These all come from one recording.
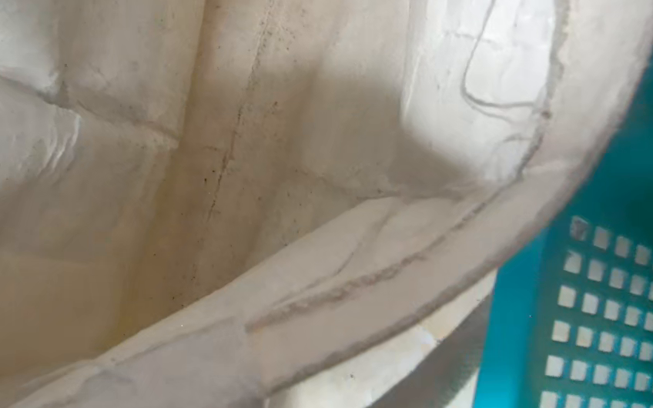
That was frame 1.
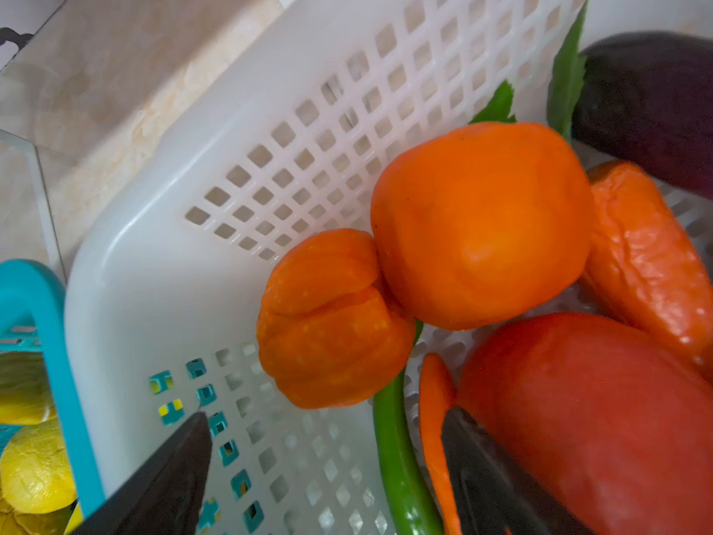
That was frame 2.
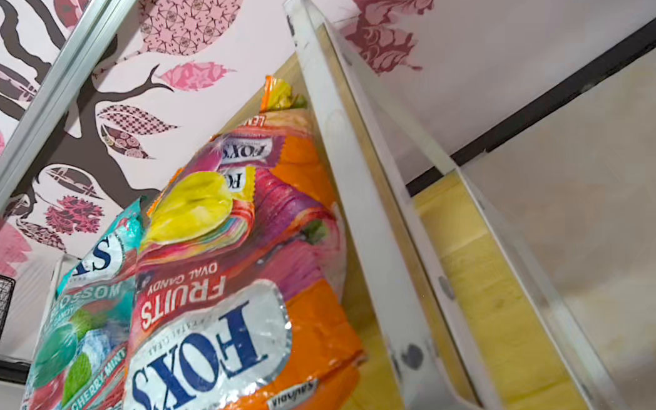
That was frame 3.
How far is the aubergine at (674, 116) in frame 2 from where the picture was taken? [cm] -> about 10.8 cm
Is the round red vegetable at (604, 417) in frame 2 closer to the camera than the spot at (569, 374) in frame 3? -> yes
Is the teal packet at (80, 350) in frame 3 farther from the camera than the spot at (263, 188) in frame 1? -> no
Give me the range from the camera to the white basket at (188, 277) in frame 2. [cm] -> about 11.4 cm
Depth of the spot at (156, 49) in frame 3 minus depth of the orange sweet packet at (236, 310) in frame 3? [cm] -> about 27.0 cm
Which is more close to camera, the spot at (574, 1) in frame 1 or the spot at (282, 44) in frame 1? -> the spot at (574, 1) in frame 1
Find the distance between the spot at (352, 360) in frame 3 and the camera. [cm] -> about 12.7 cm
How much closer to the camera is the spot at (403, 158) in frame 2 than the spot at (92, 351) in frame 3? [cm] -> 10.0 cm
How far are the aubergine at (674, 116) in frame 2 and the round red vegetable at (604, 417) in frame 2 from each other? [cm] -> about 9.4 cm
